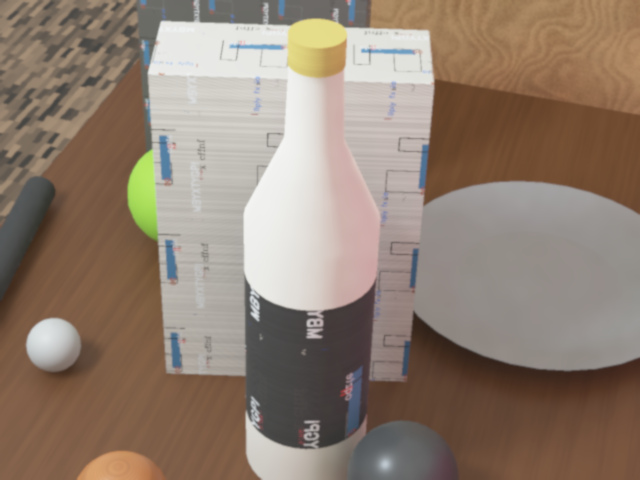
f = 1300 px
**Question:** Grasp planning: width of the ball at column 53, row 345? Round it. Don't use digits.
**Answer:** three centimetres

**Question:** I'd like to know the distance between the plate at column 532, row 275 and the bottle at column 309, row 278. Round it. Don't use digits.
**Answer:** thirty-two centimetres

**Question:** Checking: how far is the ball at column 53, row 345 from my camera right now? Round it. Don't use digits.
**Answer:** eighty-six centimetres

**Question:** Which is closer: the bottle at column 309, row 278, the plate at column 532, row 275?
**Answer:** the bottle

